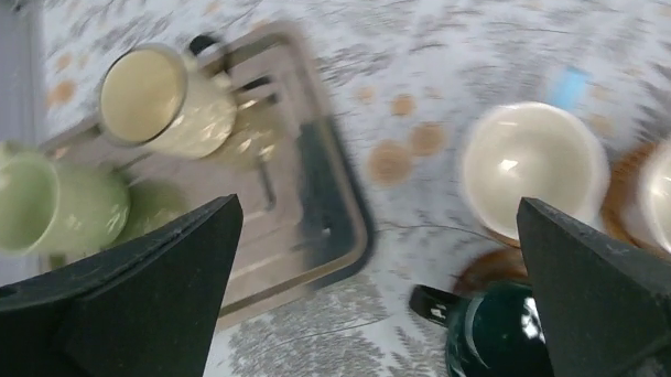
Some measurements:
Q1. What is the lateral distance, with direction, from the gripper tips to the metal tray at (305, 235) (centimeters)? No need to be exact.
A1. Left: 7 centimetres

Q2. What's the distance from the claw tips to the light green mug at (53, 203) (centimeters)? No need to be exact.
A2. 37 centimetres

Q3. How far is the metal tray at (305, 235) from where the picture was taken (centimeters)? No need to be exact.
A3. 43 centimetres

